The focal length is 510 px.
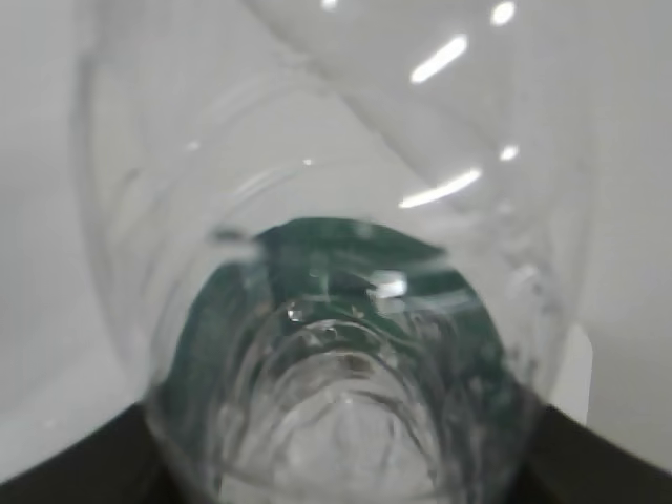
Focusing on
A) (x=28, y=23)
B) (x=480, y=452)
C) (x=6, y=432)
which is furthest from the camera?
(x=28, y=23)

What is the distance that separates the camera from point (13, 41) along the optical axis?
0.376 meters

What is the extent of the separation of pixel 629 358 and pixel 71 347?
17.24 inches

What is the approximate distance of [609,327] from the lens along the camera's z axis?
17.49 inches

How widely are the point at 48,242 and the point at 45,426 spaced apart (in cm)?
11.3

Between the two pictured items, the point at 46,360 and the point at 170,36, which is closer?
the point at 46,360

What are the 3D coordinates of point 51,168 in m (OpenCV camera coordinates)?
(-0.194, -0.044, 0.352)

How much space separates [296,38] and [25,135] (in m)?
0.197

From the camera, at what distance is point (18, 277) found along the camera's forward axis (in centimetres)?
30.1

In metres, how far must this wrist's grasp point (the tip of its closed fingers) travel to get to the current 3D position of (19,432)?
0.224

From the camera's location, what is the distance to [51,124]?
0.369 m

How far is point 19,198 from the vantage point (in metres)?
0.327

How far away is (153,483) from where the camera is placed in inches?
2.52

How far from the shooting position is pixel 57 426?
27.2 centimetres

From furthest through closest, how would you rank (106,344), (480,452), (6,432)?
(106,344)
(6,432)
(480,452)

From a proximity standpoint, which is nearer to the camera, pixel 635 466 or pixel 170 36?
pixel 635 466

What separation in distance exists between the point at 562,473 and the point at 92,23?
1.284 feet

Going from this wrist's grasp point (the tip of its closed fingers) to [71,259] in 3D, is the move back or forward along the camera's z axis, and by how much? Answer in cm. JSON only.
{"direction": "forward", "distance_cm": 20.4}

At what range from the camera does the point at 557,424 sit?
0.078m

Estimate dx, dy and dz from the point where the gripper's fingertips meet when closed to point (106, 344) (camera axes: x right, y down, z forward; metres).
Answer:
(-0.137, 0.041, 0.189)

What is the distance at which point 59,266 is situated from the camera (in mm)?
319

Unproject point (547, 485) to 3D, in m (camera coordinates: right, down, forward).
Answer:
(0.025, 0.030, 0.061)

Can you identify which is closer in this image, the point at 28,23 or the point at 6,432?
the point at 6,432

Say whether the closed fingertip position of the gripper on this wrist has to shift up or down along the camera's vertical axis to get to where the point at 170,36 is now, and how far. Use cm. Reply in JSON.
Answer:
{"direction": "up", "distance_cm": 16.1}

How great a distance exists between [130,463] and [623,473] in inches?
2.44

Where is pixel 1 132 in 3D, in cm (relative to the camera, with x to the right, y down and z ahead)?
(-22.3, -6.7, 34.4)
